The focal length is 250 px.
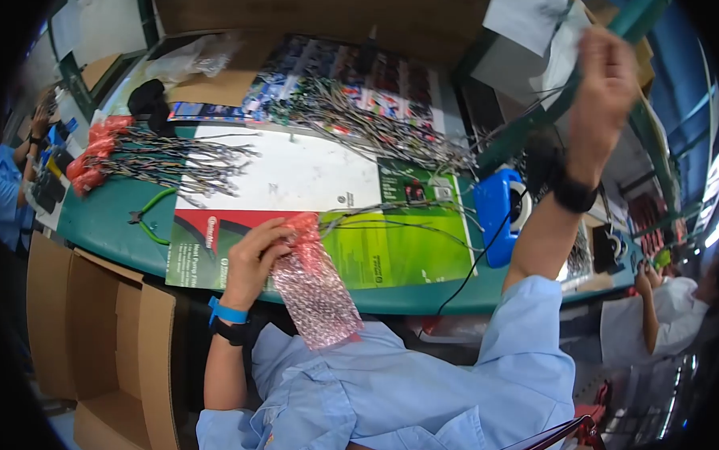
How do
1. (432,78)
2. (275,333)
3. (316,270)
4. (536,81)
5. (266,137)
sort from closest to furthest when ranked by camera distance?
1. (536,81)
2. (316,270)
3. (266,137)
4. (275,333)
5. (432,78)

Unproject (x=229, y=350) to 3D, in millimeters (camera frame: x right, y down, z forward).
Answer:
(-187, 179, 280)

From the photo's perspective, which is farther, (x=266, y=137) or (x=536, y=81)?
(x=266, y=137)

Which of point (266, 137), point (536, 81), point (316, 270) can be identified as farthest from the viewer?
point (266, 137)

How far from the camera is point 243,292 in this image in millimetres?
303

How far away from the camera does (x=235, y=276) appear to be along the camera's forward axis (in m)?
0.301

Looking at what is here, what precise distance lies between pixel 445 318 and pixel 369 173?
82.8 cm

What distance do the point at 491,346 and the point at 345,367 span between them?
0.657ft

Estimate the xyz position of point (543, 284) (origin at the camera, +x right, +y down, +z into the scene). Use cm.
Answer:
(23.8, 8.0, 24.6)

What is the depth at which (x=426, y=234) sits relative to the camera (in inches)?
18.25

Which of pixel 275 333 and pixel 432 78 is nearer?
pixel 275 333

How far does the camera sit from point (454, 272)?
0.453 metres

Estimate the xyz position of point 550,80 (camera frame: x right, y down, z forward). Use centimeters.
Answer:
(24.9, -18.9, 20.4)

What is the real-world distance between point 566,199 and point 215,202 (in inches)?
19.61

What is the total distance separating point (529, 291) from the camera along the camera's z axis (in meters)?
0.252

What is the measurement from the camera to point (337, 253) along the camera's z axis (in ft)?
1.338

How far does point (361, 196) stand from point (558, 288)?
368mm

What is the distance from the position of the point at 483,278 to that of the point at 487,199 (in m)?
0.174

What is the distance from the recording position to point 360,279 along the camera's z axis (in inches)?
15.87

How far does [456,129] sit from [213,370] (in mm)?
702

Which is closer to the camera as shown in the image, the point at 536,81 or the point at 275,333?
the point at 536,81

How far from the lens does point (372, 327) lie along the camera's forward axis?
497 millimetres

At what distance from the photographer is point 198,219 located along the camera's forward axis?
0.358 meters
